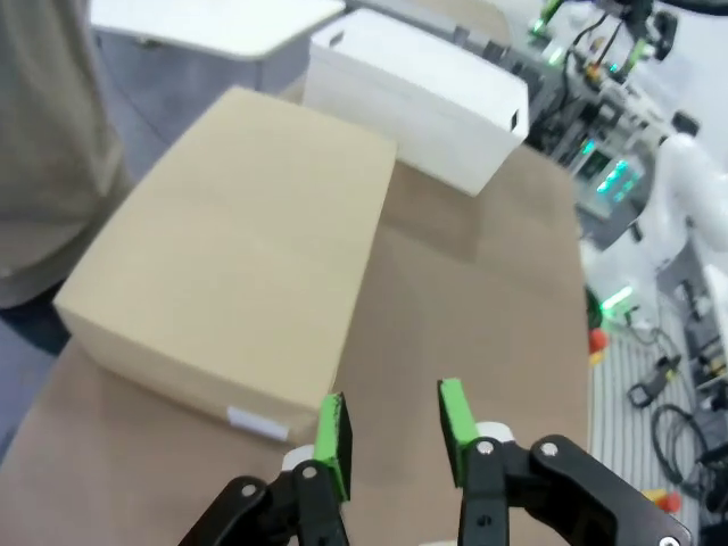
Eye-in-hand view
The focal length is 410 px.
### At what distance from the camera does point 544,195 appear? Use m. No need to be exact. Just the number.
0.75

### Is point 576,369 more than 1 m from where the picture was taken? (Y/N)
N

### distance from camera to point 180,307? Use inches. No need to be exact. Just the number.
11

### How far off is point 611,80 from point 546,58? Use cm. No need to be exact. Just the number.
53

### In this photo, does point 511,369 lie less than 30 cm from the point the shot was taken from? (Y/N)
N

